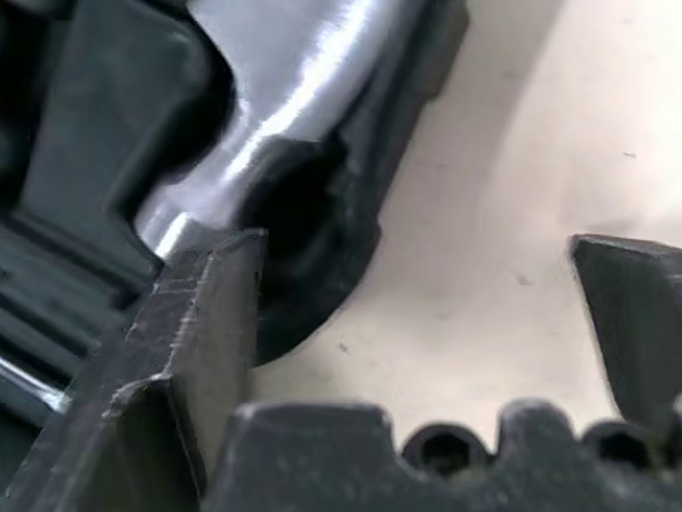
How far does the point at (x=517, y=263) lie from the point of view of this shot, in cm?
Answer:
About 11.3 cm.
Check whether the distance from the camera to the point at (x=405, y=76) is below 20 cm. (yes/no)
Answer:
Yes.
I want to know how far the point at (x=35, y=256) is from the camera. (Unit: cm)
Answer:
About 12.4 cm.
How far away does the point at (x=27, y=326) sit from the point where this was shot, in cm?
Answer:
About 12.6 cm.
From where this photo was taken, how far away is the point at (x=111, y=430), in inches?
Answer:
About 2.2 in.
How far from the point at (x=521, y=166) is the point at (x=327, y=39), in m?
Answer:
About 0.044 m.
